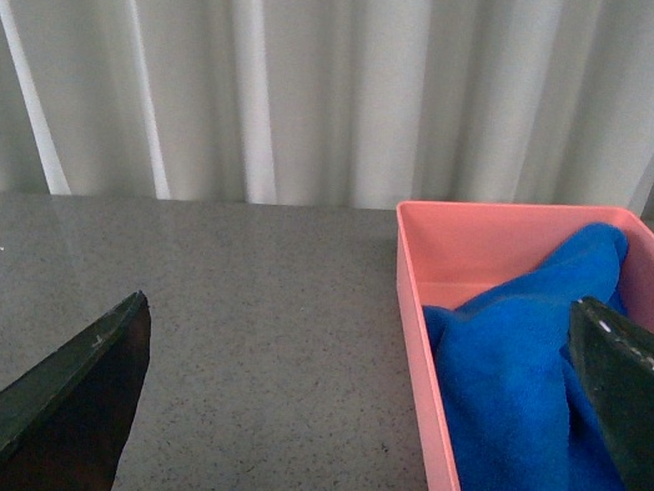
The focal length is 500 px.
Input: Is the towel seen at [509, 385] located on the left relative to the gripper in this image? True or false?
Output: False.
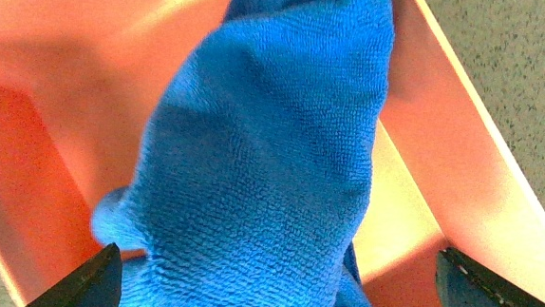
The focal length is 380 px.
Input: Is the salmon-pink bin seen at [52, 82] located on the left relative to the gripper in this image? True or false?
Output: True.
